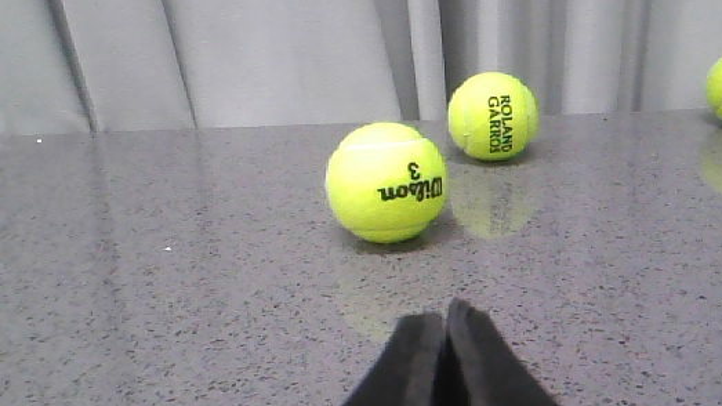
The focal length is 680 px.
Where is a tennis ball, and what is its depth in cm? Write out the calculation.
Position in the image: (384, 174)
Edge pixels: (325, 182), (445, 182)
Size in the image = 445 − 325 = 120 px
Actual size ≈ 6.6 cm
Depth = focal length × actual size / size in the image = 680 × 6.6 / 120 = 37.4 cm
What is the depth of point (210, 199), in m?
0.481
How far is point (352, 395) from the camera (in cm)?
8.9
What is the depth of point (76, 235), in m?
0.429
